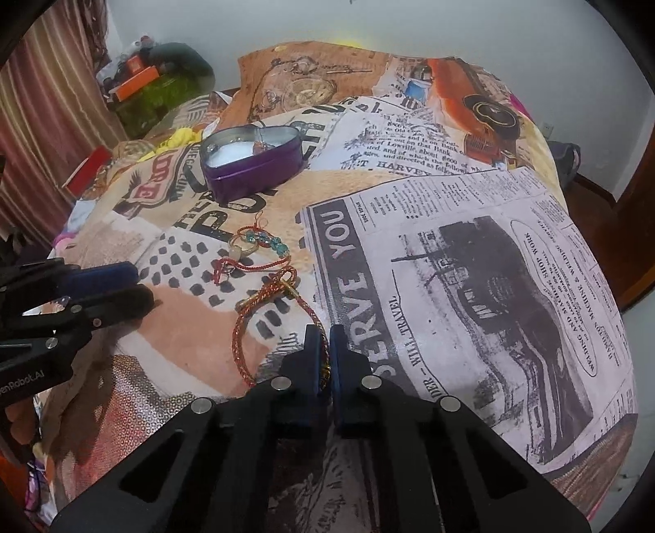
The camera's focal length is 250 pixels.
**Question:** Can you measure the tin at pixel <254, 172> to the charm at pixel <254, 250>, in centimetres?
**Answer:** About 7.5 cm

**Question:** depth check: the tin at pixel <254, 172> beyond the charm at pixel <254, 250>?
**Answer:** Yes

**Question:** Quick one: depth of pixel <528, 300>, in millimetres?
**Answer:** About 116 mm

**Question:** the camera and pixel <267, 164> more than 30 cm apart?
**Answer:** No

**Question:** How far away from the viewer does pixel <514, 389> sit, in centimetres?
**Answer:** About 8.4 cm

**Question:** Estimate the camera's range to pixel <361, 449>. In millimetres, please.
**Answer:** About 77 mm

